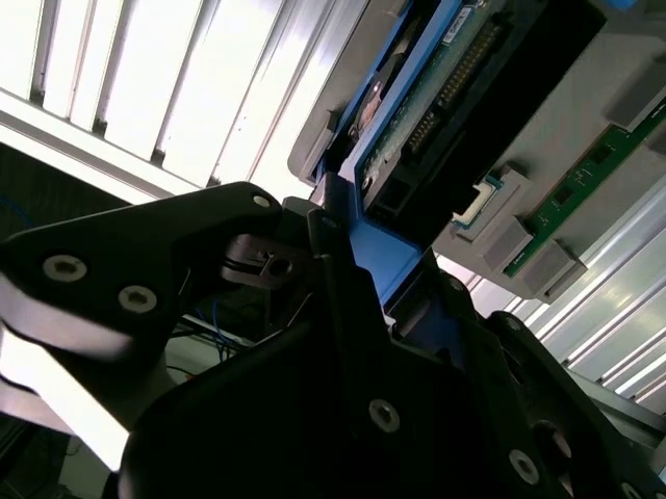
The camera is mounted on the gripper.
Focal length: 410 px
Which sits further from the lens, the spot at <298, 151> or the spot at <617, 358>? Use a full sentence. Of the spot at <617, 358> and the spot at <298, 151>, the one farther from the camera is the spot at <617, 358>.
Quick one: depth of the spot at <80, 234>? Use a full sentence. The camera sees the spot at <80, 234> at a depth of 0.075 m.
How far away does the spot at <352, 241> sit from the point where this was shot? Use a full sentence. From the viewpoint of this photo, the spot at <352, 241> is 0.120 m away.
What's the camera depth reading for the spot at <139, 396>? Answer in a sentence. The distance between the camera and the spot at <139, 396> comes out to 0.066 m.
Camera-to-spot at <95, 251> range? Use a full sentence. The camera sees the spot at <95, 251> at a depth of 0.073 m.
